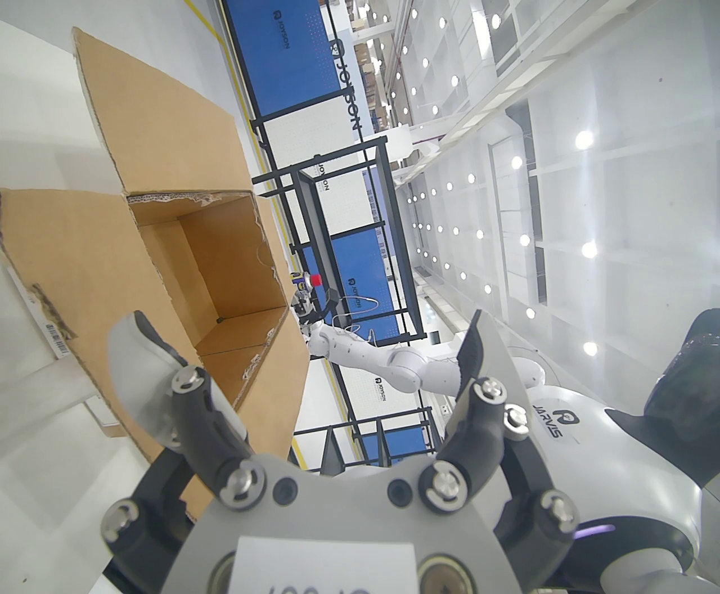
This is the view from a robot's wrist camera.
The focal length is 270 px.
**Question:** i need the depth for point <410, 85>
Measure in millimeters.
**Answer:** 5402

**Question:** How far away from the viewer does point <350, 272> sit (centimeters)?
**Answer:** 333.3

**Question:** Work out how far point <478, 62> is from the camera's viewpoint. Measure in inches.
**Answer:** 152.6

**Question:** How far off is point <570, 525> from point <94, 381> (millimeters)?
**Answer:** 189

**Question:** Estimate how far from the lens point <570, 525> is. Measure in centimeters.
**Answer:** 5.8

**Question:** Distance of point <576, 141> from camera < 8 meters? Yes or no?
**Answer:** Yes.

